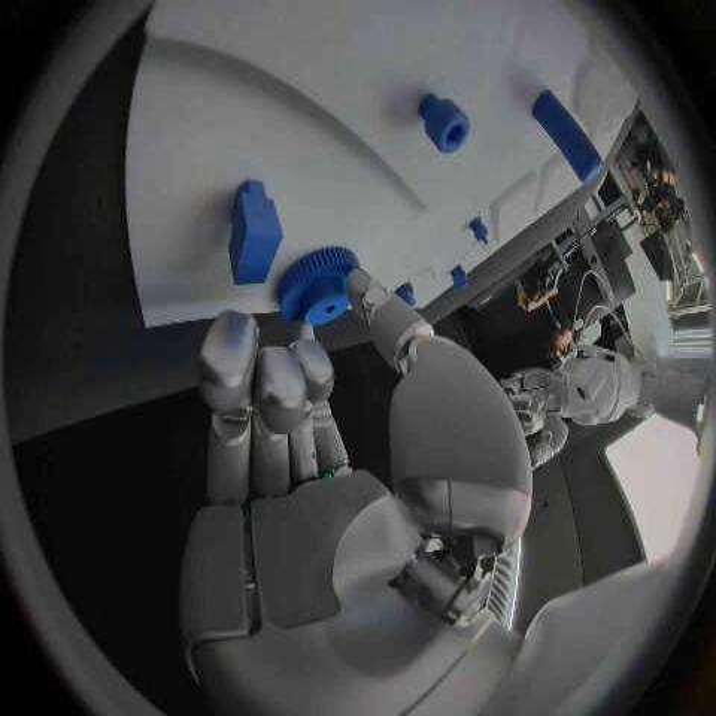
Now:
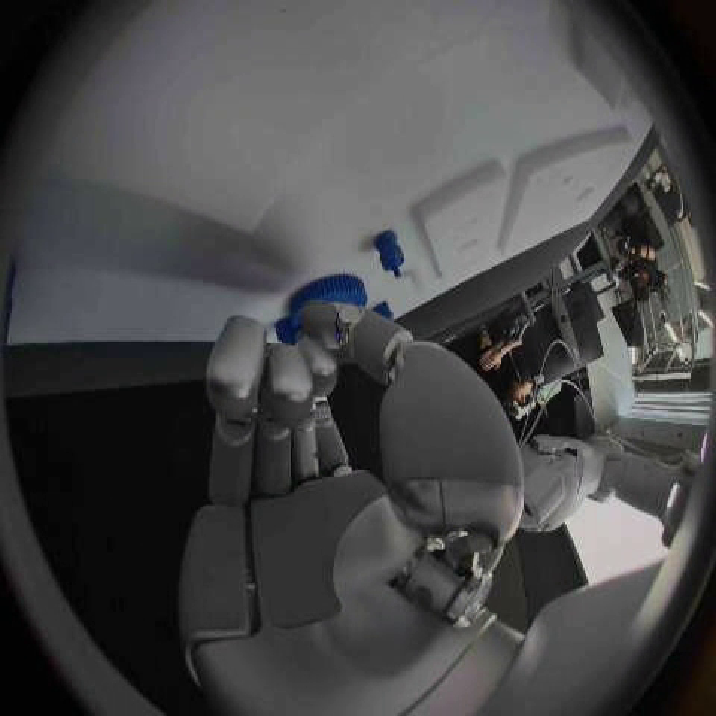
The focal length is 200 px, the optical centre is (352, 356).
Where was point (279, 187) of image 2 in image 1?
[444, 203]
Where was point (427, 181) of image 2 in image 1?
[499, 191]
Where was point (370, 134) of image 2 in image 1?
[484, 178]
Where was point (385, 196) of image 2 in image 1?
[480, 202]
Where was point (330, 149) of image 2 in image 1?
[469, 186]
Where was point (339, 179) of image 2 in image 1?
[466, 198]
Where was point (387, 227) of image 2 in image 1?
[476, 217]
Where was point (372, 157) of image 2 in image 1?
[481, 186]
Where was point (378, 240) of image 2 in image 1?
[470, 225]
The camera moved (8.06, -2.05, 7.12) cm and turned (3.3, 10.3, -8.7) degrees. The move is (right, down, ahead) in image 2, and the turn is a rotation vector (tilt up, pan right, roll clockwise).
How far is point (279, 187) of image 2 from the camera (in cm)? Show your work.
Match in image 1: (444, 203)
Lens distortion: too large to triangulate
Estimated depth ≈ 6.0 cm
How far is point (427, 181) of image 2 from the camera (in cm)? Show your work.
Match in image 1: (499, 191)
Lens distortion: too large to triangulate
Estimated depth ≈ 7.6 cm
